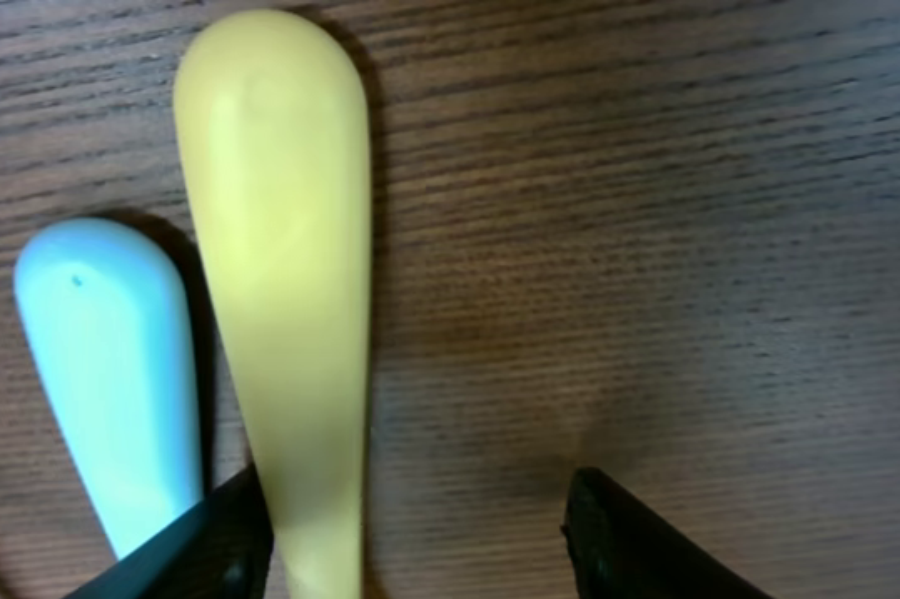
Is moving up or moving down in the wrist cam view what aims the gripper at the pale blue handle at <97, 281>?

up

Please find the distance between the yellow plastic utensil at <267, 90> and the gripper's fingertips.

approx. 2.7 in

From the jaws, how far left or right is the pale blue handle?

left: 1.6 in

